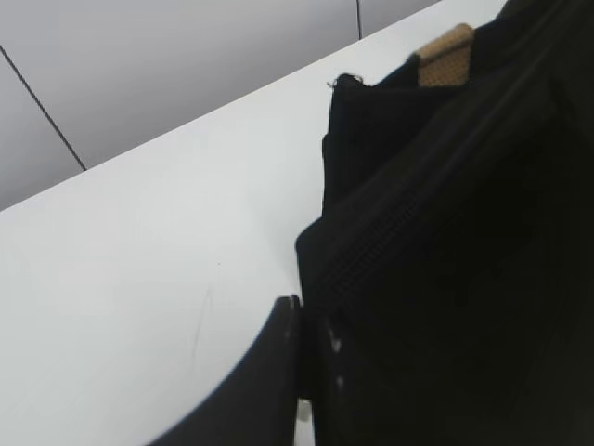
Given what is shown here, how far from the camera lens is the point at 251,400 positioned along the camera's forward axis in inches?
2.86

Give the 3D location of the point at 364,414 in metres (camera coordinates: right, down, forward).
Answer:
(0.010, 0.031, 0.070)

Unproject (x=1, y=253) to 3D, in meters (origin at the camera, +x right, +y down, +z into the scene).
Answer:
(-0.268, 0.038, 0.413)

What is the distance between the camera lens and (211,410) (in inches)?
2.75

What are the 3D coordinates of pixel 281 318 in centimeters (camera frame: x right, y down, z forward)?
(-0.4, 2.5, 10.4)

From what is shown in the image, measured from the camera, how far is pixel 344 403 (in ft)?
0.237

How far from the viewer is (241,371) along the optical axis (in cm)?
8.3

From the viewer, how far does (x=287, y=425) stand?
0.220ft

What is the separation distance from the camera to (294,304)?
0.114 m

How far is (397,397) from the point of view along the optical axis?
0.250 feet

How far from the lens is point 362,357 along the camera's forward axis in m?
0.088

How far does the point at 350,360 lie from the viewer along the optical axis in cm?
8.7
